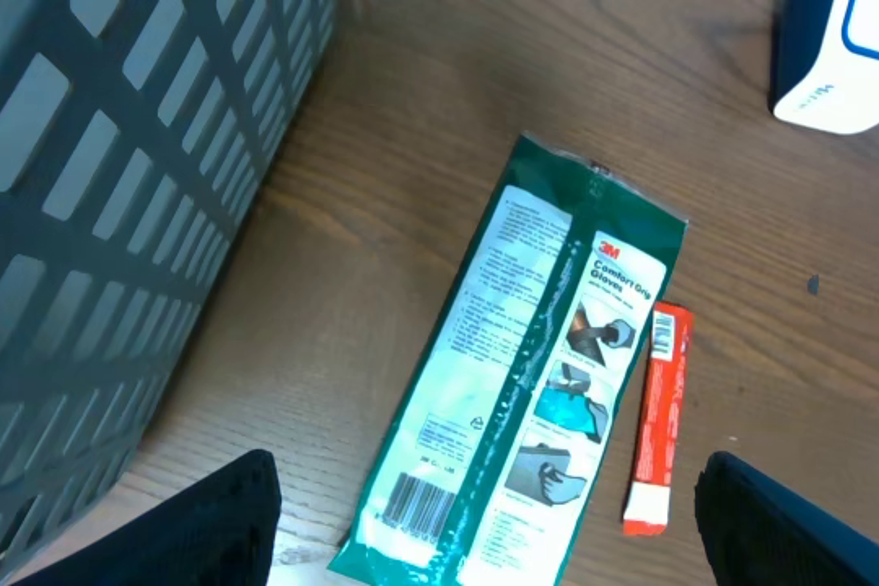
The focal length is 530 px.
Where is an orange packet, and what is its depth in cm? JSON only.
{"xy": [673, 318], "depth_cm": 37.4}
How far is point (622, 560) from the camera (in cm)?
35.0
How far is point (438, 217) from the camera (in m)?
0.35
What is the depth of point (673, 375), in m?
0.36
